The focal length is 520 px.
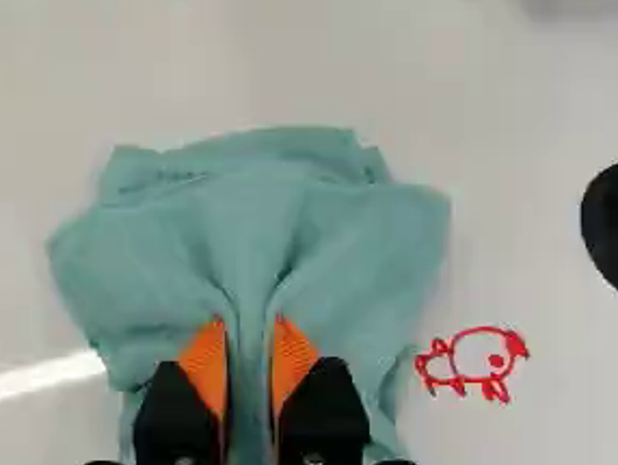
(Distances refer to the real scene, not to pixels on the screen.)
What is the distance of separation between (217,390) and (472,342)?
0.154 metres

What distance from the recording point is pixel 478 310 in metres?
0.261

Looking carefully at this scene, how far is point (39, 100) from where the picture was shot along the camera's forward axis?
10.78 inches

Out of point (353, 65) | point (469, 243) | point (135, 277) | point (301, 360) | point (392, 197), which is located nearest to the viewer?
point (301, 360)

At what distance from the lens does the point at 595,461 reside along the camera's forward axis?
0.240 meters

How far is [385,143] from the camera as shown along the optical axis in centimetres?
29.2

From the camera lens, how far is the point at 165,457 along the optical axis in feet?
0.391

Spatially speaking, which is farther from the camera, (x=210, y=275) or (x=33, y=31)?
(x=33, y=31)

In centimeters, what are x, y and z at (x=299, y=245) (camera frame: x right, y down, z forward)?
(-0.4, 0.6, 20.6)

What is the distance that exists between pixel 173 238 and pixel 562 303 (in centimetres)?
19.2

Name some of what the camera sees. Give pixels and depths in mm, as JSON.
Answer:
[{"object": "towel", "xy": [266, 226], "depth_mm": 201}, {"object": "red marker drawing", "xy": [476, 362], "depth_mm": 250}]

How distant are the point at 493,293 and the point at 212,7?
22.8 cm

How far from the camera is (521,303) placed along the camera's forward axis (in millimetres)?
265

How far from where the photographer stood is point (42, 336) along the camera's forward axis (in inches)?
8.85

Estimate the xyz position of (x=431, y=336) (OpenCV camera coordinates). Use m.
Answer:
(0.057, 0.050, 0.252)

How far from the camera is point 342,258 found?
0.684 ft

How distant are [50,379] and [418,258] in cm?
17.1
